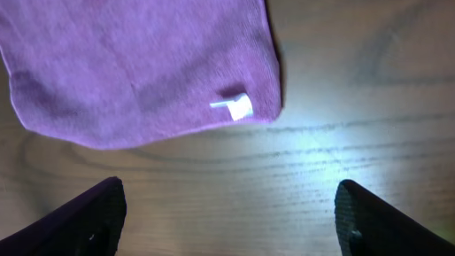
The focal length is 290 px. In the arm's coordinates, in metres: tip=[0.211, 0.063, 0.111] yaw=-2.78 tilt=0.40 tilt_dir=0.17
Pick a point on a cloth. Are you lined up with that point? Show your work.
Cloth: pixel (125, 16)
Going straight down, the gripper lands at: (295, 88)
Gap right in the image ≈ -0.144 m
Gap up in the image ≈ 0.044 m
Image right, in the arm's axes = (cos(yaw), sin(yaw)) = (cos(-2.78), sin(-2.78)) = (-0.935, -0.354)
Image up, in the arm's axes = (-sin(yaw), cos(yaw)) = (0.354, -0.935)
Move = gap right * image right + gap up * image up = -0.144 * (-0.935, -0.354) + 0.044 * (0.354, -0.935) = (0.150, 0.010) m
Target = tip + move = (0.211, 0.063) + (0.150, 0.010) = (0.361, 0.073) m
Distance to move = sqrt(0.150^2 + 0.010^2) = 0.150 m
Lined up (within 0.02 m)? 0.150 >= 0.02, so no
